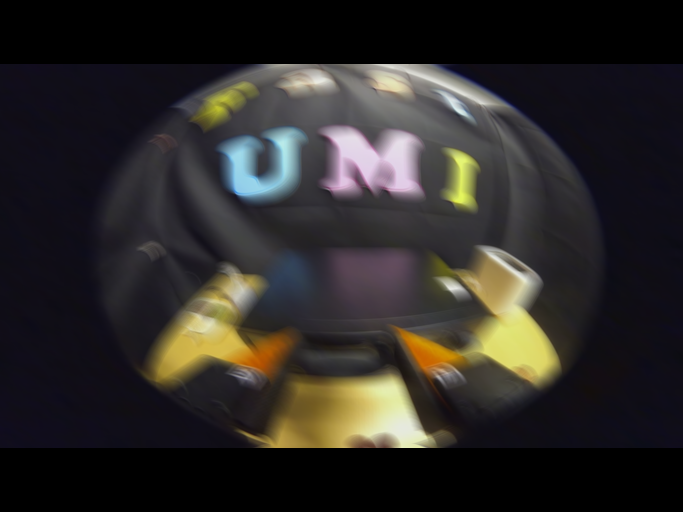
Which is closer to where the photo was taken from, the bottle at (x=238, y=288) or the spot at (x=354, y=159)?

the bottle at (x=238, y=288)

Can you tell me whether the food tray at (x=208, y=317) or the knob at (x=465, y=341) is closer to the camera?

the knob

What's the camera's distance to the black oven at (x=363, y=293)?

8.3 inches

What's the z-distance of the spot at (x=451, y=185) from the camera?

22.2 inches

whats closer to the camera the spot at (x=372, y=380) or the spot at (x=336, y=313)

the spot at (x=336, y=313)

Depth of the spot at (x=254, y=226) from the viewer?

24.0 inches

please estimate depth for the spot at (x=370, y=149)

19.7 inches

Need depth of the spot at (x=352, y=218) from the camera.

24.6 inches

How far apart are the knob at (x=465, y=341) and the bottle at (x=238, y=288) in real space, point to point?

15.9 inches

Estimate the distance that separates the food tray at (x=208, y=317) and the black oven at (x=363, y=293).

17.8 inches

